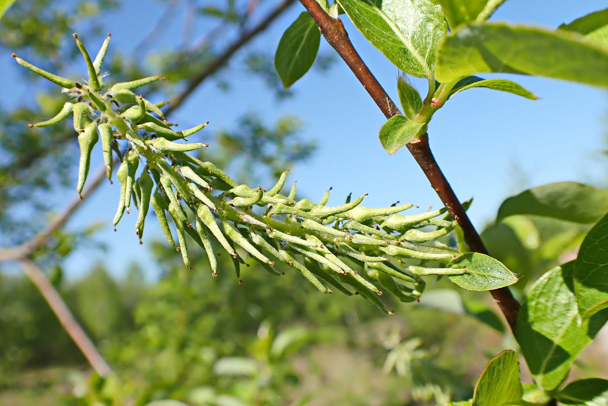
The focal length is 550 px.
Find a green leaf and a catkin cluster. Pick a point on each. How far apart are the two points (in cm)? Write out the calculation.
Green leaf: pixel (492, 86), depth ≈ 6.4 cm
Catkin cluster: pixel (232, 201), depth ≈ 6.5 cm
Gap in the image plane ≈ 3.3 cm
Depth gap = 6.5 − 6.4 = 0.1 cm
Distance = √(gap in the image plane² + depth gap²) = √(3.3² + 0.1²) = 3.3 cm
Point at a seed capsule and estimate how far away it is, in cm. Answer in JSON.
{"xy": [416, 254], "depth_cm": 6.2}
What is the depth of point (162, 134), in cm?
6.8
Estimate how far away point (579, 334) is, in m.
0.074
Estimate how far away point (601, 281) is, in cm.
6.9
